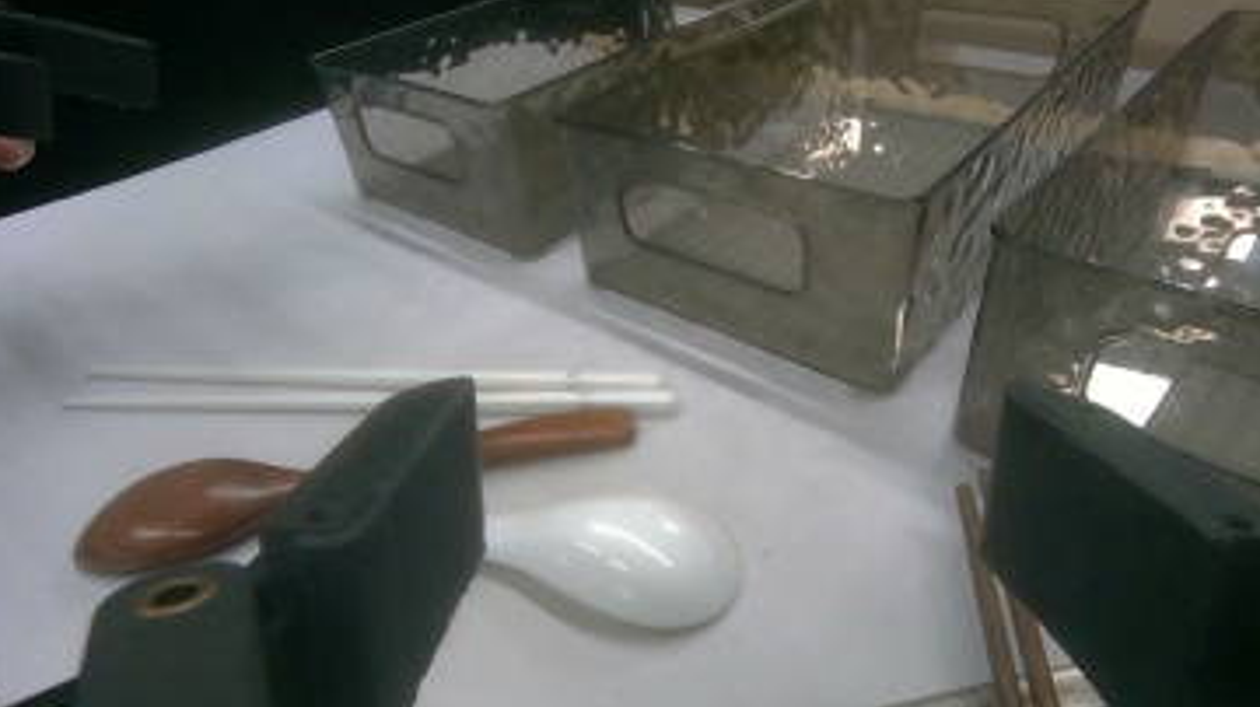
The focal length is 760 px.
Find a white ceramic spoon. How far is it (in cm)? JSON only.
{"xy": [624, 561], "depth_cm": 21.9}
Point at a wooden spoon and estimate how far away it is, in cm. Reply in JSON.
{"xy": [201, 498], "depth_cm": 23.9}
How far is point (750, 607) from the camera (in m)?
0.209
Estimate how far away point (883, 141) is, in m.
0.436
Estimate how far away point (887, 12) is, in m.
0.450
